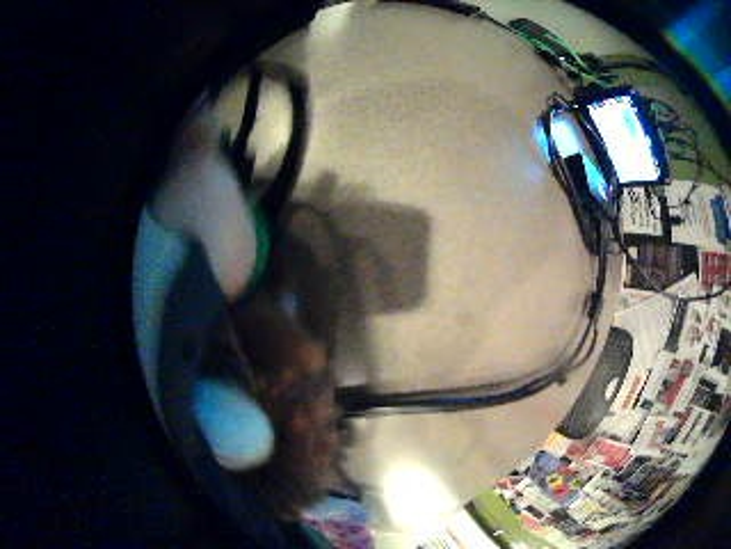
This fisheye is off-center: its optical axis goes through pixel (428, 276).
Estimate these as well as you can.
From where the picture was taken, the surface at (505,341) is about 10.2 cm away.
